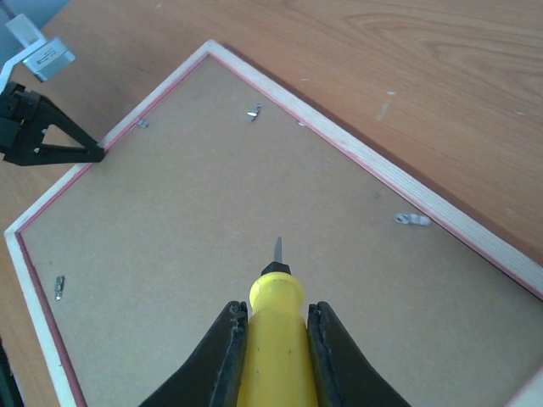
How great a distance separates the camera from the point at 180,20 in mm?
459

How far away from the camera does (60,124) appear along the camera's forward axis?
1.105ft

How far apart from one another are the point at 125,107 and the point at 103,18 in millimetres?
224

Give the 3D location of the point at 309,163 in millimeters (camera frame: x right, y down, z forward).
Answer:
(34, -35, 301)

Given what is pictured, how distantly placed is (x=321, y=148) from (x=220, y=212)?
0.111 metres

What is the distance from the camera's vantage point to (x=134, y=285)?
12.31 inches

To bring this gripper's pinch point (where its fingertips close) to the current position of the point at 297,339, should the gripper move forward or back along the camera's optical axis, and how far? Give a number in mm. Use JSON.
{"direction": "back", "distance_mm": 26}

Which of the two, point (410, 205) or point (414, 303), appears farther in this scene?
point (410, 205)

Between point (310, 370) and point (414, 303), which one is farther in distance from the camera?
point (414, 303)

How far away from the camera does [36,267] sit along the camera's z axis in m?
0.365

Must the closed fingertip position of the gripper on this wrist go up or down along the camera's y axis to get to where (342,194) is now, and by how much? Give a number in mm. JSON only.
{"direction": "up", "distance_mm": 39}

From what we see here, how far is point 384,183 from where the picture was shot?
27.1 cm

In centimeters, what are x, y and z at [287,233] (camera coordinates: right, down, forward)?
(1.3, 2.7, 28.2)

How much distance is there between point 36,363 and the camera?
319mm

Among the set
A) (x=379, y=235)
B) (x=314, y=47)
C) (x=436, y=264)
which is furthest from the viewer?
(x=314, y=47)

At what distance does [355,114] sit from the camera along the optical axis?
0.307 m

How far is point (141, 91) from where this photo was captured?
427 mm

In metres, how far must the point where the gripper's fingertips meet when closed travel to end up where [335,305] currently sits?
0.166

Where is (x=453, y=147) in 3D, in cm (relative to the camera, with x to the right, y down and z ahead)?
(14.7, -4.3, 26.5)

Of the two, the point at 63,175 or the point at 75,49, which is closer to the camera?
the point at 63,175

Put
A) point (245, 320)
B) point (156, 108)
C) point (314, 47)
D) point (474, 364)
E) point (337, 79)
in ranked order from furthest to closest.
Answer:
point (156, 108)
point (314, 47)
point (337, 79)
point (474, 364)
point (245, 320)

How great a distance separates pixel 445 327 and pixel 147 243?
0.869 ft

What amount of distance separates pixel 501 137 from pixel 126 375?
1.193ft

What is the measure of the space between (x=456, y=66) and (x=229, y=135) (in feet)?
0.724

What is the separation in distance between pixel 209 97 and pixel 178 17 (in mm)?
177

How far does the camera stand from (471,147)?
26.1 cm

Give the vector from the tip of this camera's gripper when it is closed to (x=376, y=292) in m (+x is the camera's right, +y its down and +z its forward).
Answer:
(0.075, 0.034, 0.147)
